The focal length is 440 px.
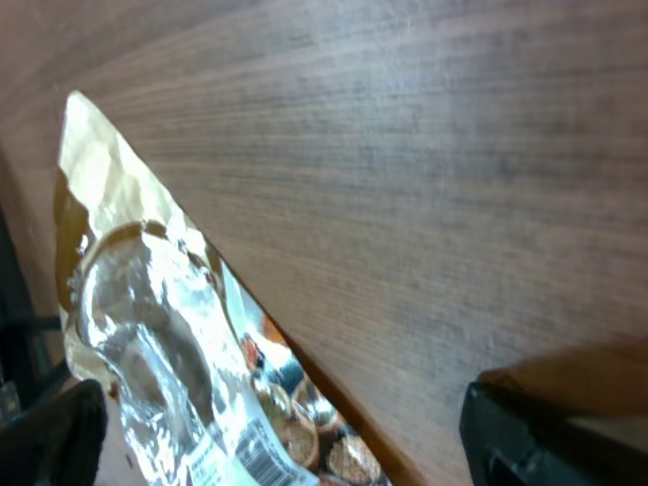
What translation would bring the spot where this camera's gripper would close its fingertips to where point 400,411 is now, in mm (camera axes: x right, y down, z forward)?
(28, 9, 20)

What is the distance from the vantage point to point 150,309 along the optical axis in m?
0.184

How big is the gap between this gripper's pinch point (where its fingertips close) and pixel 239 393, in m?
0.068

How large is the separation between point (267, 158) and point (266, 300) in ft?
0.154

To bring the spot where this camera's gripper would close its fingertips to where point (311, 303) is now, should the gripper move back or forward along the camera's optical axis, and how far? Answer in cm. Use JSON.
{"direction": "forward", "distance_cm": 3.2}

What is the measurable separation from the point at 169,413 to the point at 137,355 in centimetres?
3.1

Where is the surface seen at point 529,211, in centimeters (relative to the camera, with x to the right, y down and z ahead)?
(3.5, -0.5, 7.8)

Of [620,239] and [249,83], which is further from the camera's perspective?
[249,83]

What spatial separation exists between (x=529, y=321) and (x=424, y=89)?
4.8cm

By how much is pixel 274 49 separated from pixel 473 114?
5.4 cm

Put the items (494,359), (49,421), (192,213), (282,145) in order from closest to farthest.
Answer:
1. (49,421)
2. (494,359)
3. (282,145)
4. (192,213)

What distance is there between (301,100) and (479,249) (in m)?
0.054

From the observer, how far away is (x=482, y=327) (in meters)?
0.091

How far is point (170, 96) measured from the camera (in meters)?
0.147

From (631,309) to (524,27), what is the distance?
0.155ft

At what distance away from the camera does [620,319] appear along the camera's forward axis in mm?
74

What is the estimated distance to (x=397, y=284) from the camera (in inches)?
4.05

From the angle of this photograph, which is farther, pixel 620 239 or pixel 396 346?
pixel 396 346

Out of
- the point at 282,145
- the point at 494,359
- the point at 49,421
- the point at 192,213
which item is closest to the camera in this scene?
the point at 49,421

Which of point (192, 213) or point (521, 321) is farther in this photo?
point (192, 213)

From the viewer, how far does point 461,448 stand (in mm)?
104

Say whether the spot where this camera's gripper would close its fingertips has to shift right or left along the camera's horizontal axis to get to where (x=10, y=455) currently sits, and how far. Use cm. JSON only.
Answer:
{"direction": "left", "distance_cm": 3.7}

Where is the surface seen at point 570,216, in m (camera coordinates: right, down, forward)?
(0.040, -0.004, 0.075)

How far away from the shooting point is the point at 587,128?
6.9cm

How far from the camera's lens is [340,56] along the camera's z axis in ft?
0.313

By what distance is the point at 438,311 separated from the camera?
9.7 centimetres

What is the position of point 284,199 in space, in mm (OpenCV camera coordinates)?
(-11, -12, 122)
